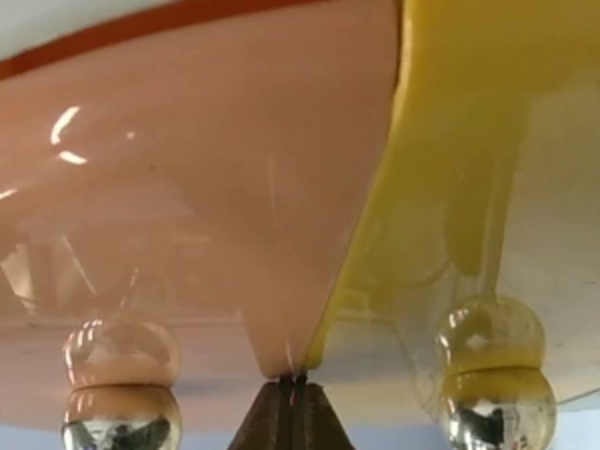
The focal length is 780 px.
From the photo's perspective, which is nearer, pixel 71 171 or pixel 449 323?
pixel 71 171

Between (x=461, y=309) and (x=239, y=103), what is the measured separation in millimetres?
59

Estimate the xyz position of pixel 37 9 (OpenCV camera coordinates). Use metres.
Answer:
(-0.021, -0.017, 0.064)

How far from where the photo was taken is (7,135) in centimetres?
6.8

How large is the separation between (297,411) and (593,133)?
0.072 meters

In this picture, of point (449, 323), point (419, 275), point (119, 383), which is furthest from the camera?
point (119, 383)

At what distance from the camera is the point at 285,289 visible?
0.316ft

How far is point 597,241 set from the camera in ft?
0.293

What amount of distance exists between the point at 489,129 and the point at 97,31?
33 millimetres

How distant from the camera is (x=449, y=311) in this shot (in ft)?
0.362

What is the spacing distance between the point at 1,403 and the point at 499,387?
0.093 m

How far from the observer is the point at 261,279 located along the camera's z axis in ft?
0.305

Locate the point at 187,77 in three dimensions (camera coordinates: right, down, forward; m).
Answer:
(-0.009, -0.011, 0.061)

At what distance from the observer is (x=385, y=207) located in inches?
3.06

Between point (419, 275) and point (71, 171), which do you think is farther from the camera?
point (419, 275)

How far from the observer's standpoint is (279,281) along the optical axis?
3.68 inches

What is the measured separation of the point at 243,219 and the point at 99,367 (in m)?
0.060

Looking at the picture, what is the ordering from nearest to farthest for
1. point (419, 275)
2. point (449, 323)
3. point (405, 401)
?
point (419, 275)
point (449, 323)
point (405, 401)

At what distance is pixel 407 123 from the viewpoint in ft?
0.211

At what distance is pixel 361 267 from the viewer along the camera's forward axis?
91 mm

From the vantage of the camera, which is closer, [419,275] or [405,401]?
[419,275]

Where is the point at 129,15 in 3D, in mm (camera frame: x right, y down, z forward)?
(-13, -16, 62)

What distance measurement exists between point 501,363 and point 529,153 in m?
0.081
